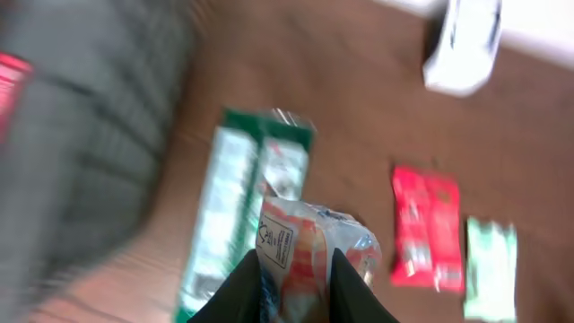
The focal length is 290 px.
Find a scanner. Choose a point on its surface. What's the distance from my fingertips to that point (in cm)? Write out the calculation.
Where the fingertips would meet: at (286, 264), depth ≈ 9.5 cm
Scanner: at (462, 45), depth ≈ 44.2 cm
Forward = object depth − fingertip depth = 44.2 − 9.5 = 34.7 cm
Right of the fingertips ≈ 26.6 cm
Down from the fingertips ≈ -21.2 cm
Straight-line distance = √(forward² + right² + down²) = √(34.7² + 26.6² + (-21.2)²) = 48.6 cm
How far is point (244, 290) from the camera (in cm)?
6.9
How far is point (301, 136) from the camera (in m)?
0.446
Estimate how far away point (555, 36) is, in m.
0.506
